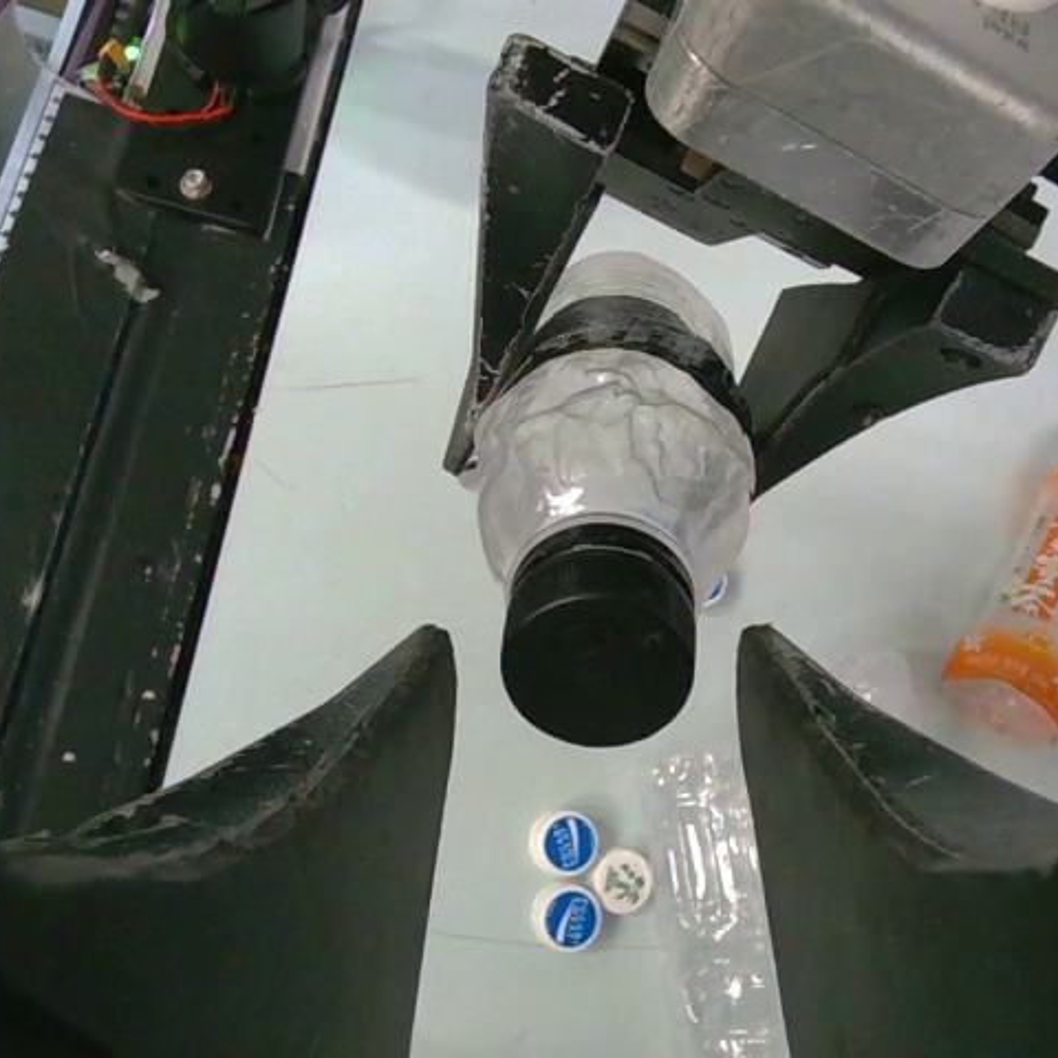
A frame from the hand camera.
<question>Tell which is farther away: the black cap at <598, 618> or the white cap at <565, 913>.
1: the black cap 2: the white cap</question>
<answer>2: the white cap</answer>
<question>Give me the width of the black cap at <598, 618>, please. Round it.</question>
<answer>3 cm</answer>
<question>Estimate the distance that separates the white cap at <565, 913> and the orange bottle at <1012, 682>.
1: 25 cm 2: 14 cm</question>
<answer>1: 25 cm</answer>
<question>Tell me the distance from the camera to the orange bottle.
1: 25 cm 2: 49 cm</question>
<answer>2: 49 cm</answer>
